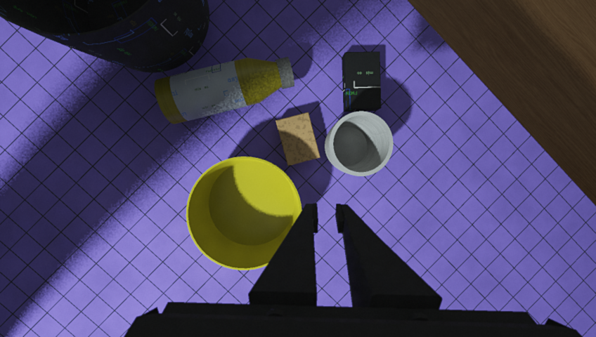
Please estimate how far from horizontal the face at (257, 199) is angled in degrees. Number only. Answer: 0
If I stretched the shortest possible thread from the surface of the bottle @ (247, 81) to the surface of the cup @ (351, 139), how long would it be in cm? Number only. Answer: 5.8
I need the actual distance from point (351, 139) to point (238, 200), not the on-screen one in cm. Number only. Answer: 14.6
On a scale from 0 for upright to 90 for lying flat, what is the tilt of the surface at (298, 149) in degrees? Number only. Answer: 90
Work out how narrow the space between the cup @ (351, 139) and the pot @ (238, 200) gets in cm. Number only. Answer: 4.3
